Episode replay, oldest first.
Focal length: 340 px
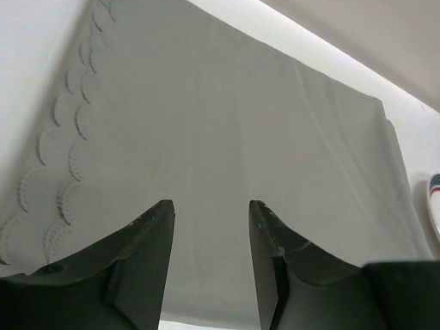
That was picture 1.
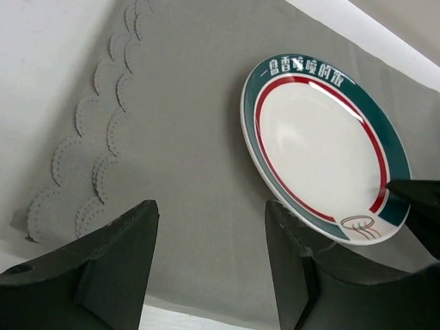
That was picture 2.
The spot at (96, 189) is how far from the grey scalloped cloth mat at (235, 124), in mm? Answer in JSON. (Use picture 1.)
{"result_mm": 172}
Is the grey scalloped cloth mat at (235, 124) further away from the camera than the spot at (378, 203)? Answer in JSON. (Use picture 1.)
{"result": false}
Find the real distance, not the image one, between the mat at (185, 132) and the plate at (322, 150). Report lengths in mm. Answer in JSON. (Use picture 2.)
{"result_mm": 146}
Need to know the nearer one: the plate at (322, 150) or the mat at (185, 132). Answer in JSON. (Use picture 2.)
{"result": "mat"}
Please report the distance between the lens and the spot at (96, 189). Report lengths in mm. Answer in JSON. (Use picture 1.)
{"result_mm": 247}
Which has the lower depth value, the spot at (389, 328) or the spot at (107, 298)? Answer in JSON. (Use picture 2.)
{"result": "spot at (389, 328)"}
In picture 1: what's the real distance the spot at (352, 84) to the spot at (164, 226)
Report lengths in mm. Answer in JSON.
{"result_mm": 545}
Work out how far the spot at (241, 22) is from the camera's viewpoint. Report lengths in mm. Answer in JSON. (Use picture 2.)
{"result_mm": 343}
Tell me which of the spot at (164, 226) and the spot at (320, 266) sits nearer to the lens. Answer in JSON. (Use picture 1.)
{"result": "spot at (320, 266)"}
